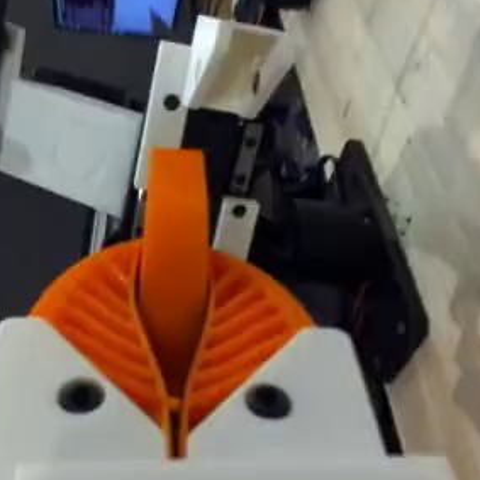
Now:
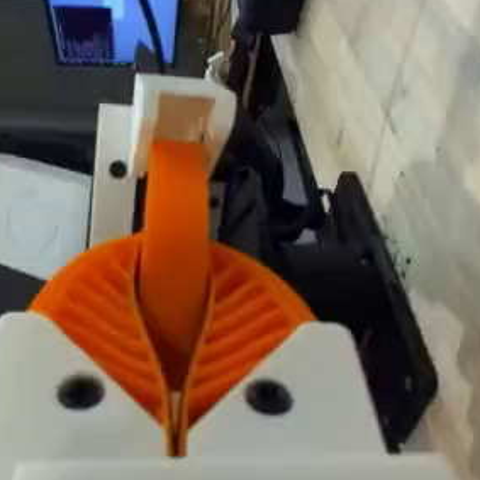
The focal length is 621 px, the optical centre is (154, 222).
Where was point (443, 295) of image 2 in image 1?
[440, 249]
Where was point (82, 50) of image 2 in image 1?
[81, 15]
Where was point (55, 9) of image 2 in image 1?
out of view
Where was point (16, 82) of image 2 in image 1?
hidden
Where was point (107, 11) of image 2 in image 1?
out of view
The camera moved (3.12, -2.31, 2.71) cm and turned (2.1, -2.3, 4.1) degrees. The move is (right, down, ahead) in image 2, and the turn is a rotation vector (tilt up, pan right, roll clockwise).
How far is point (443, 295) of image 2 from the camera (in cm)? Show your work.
In image 1: (440, 249)
Lens distortion: small
Corrected for the turn = (440, 249) rotated by (-2.1, 2.3, -4.1) degrees = (473, 251)
Parallax in y = 251 - 295 = -44 px
Pixels from centre = 251 - 222 = 29 px
Depth = (focal length × move down - pixels from centre × move ahead) / parallax = (621 × (-2.31) - 29 × 2.71) / (-44) = (-1434.51 - 78.59) / (-44) = -1513.1 / (-44) = 34.4 cm
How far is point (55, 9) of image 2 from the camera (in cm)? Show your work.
In image 1: out of view, so can't triangulate
Depth by eye ≈ 180.9 cm
